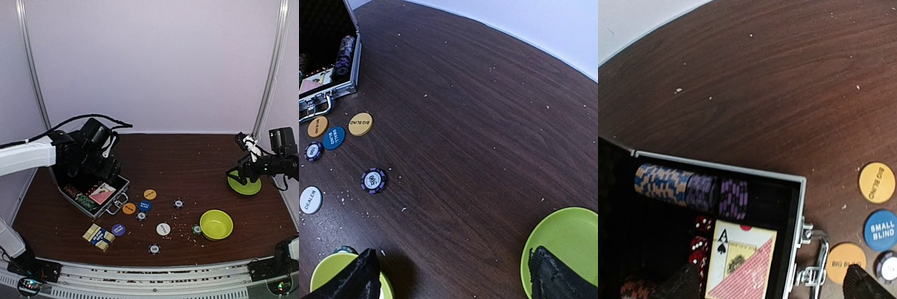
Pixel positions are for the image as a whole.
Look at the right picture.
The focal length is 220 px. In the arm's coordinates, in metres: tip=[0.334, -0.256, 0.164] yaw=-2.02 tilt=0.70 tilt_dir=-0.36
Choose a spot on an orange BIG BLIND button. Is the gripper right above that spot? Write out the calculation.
Orange BIG BLIND button: pixel (877, 182)
Where the gripper would land: (780, 248)
Gap right in the picture ≈ 0.114 m
Gap up in the picture ≈ 0.069 m
Picture right, in the arm's axes = (cos(yaw), sin(yaw)) = (cos(-2.02), sin(-2.02)) = (-0.434, -0.901)
Picture up, in the arm's axes = (-sin(yaw), cos(yaw)) = (0.901, -0.434)
Move = gap right · picture right + gap up · picture up = 0.114 · (-0.434, -0.901) + 0.069 · (0.901, -0.434) = (0.013, -0.133) m
Goal = tip + move = (0.334, -0.256) + (0.013, -0.133) = (0.347, -0.389) m
Distance to move = √(0.013² + (-0.133)²) = 0.134 m
Lined up (within 0.02 m)? 0.134 ≥ 0.02, so no
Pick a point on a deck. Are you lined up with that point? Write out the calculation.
Deck: pixel (741, 265)
Where the gripper would land: (780, 248)
Gap right in the picture ≈ -0.040 m
Gap up in the picture ≈ -0.019 m
Picture right, in the arm's axes = (cos(yaw), sin(yaw)) = (cos(-2.02), sin(-2.02)) = (-0.434, -0.901)
Picture up, in the arm's axes = (-sin(yaw), cos(yaw)) = (0.901, -0.434)
Move = gap right · picture right + gap up · picture up = -0.040 · (-0.434, -0.901) + (-0.019) · (0.901, -0.434) = (0.000, 0.044) m
Goal = tip + move = (0.334, -0.256) + (0.000, 0.044) = (0.334, -0.212) m
Distance to move = √(0.000² + 0.044²) = 0.044 m
Lined up (within 0.02 m)? 0.044 ≥ 0.02, so no
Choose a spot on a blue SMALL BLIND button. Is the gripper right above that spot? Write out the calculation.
Blue SMALL BLIND button: pixel (881, 230)
Where the gripper would land: (780, 248)
Gap right in the picture ≈ 0.117 m
Gap up in the picture ≈ 0.012 m
Picture right, in the arm's axes = (cos(yaw), sin(yaw)) = (cos(-2.02), sin(-2.02)) = (-0.434, -0.901)
Picture up, in the arm's axes = (-sin(yaw), cos(yaw)) = (0.901, -0.434)
Move = gap right · picture right + gap up · picture up = 0.117 · (-0.434, -0.901) + 0.012 · (0.901, -0.434) = (-0.040, -0.111) m
Goal = tip + move = (0.334, -0.256) + (-0.040, -0.111) = (0.294, -0.367) m
Distance to move = √((-0.040)² + (-0.111)²) = 0.118 m
Lined up (within 0.02 m)? 0.118 ≥ 0.02, so no
